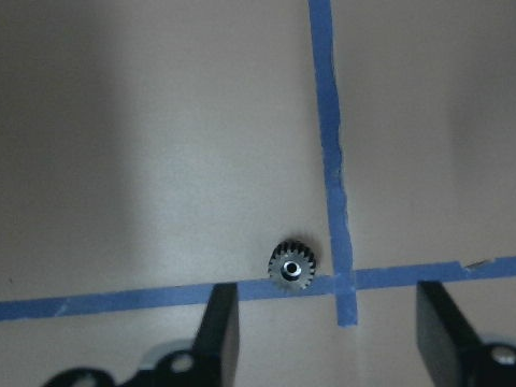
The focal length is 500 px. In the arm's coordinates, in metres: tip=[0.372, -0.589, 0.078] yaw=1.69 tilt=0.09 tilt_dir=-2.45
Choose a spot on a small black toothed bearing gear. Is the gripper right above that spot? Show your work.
Small black toothed bearing gear: pixel (292, 260)
Going straight down, the gripper lands at: (323, 245)
Error right in the picture: about -0.014 m
Error up in the picture: about -0.005 m
Picture right, in the arm's axes = (cos(yaw), sin(yaw)) = (cos(1.69), sin(1.69)) = (-0.119, 0.993)
Picture up, in the arm's axes = (-sin(yaw), cos(yaw)) = (-0.993, -0.119)
Move = error right * picture right + error up * picture up = -0.014 * (-0.119, 0.993) + (-0.005) * (-0.993, -0.119) = (0.007, -0.013) m
Target = tip + move = (0.372, -0.589) + (0.007, -0.013) = (0.379, -0.602) m
Length of the move = sqrt(0.007^2 + (-0.013)^2) = 0.015 m
Lined up (within 0.02 m)? 0.015 < 0.02, so yes
